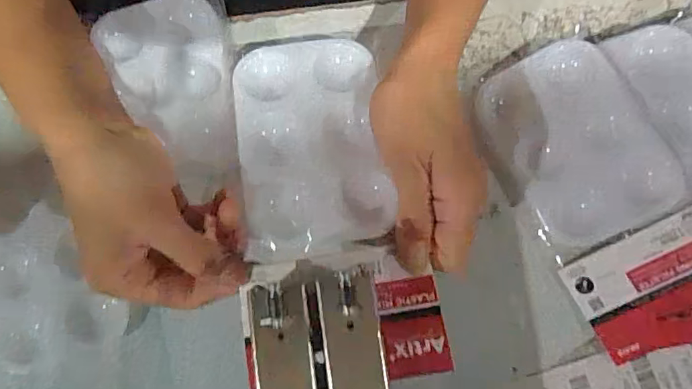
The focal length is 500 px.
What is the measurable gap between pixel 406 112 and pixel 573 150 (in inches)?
5.72

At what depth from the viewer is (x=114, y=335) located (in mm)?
314

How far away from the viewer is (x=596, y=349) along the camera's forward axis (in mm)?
327

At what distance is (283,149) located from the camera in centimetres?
27.9

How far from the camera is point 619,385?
325mm

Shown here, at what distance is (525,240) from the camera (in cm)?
33.7

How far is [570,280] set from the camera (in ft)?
1.090

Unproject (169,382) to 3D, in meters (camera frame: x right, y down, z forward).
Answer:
(-0.110, 0.116, 0.313)

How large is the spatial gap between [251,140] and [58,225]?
0.150 metres

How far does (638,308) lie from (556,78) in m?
0.152

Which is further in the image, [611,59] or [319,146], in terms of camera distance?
[611,59]

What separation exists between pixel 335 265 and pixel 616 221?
18.5cm

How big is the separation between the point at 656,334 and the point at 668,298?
0.022 m

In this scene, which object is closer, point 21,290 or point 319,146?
point 319,146

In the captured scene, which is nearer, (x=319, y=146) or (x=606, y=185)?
(x=319, y=146)

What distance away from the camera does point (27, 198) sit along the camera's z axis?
31.9 centimetres

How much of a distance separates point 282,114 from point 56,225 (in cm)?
17.0

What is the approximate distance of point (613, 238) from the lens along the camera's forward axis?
0.327m

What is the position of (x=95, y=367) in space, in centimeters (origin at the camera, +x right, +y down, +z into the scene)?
(-15.7, 10.7, 31.1)

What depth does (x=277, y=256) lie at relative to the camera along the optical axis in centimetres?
26.2

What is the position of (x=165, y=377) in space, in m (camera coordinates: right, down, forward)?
(-0.113, 0.113, 0.313)
